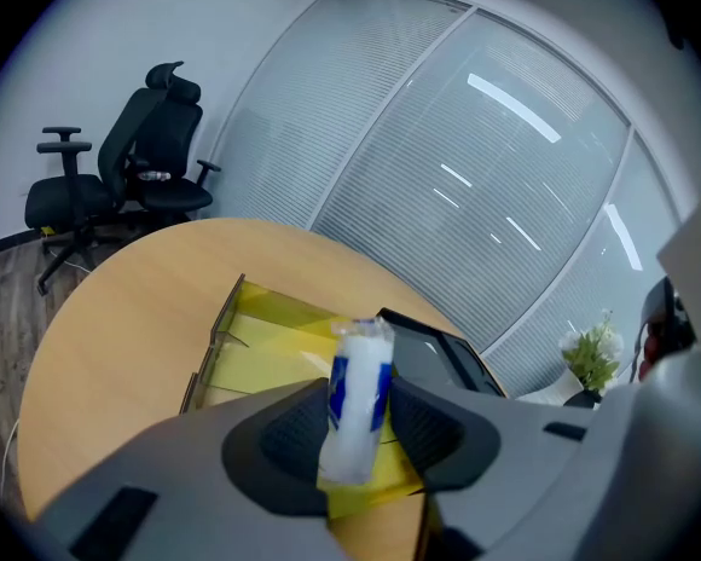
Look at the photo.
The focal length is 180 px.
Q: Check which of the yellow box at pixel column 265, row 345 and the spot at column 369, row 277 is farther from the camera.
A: The spot at column 369, row 277 is more distant.
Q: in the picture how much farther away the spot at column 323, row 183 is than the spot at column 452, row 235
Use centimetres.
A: The gap is 13.4 cm.
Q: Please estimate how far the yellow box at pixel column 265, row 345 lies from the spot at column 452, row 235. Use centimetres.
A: Straight line: 79.5 cm.
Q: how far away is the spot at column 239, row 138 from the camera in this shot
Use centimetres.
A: 94.6 cm from the camera.
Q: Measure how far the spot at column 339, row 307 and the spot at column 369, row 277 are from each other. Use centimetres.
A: roughly 25.7 cm
